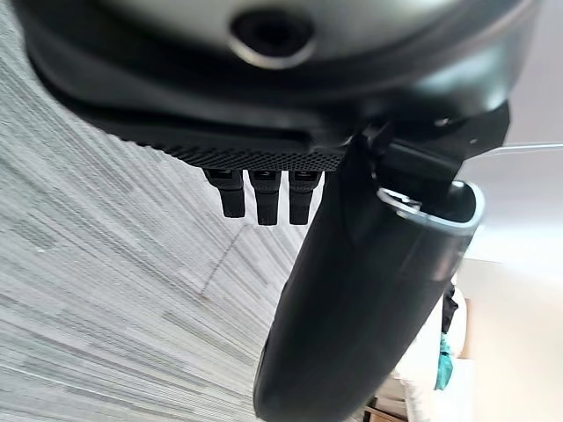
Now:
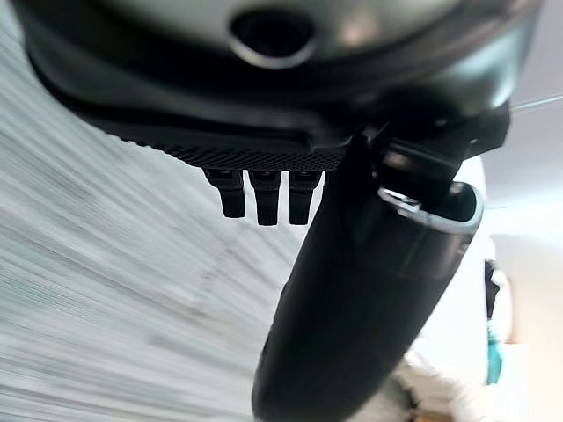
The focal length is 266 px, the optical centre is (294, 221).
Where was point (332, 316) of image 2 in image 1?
on the gripper
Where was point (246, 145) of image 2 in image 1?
on the gripper
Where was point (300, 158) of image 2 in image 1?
on the gripper
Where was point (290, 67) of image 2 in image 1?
on the gripper
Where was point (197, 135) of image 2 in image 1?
on the gripper
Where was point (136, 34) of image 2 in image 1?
on the gripper
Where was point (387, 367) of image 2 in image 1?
on the gripper
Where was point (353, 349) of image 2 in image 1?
on the gripper
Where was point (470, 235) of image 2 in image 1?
on the gripper
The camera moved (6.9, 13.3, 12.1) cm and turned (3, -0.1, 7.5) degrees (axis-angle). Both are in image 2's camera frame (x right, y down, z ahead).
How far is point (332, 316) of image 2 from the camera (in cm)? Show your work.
Match in image 1: it moves with the camera, so can't triangulate
Estimated depth ≈ 6.1 cm
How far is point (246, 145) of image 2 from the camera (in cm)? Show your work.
Match in image 1: it moves with the camera, so can't triangulate
Estimated depth ≈ 6.6 cm
